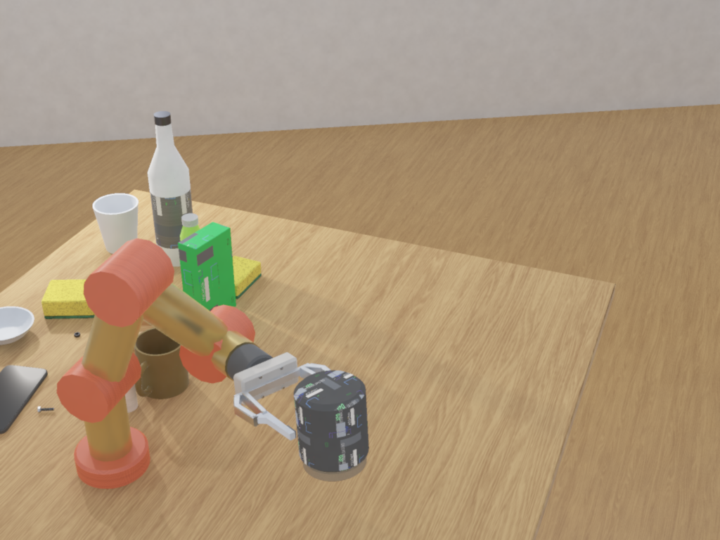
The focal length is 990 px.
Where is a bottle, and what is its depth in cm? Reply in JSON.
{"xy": [168, 188], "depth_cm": 184.1}
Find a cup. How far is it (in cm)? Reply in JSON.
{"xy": [117, 219], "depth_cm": 191.6}
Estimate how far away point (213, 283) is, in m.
1.730
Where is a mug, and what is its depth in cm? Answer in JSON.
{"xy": [159, 368], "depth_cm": 155.1}
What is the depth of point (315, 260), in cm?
195.0
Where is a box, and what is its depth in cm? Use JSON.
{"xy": [208, 266], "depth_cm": 170.4}
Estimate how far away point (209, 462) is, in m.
1.458
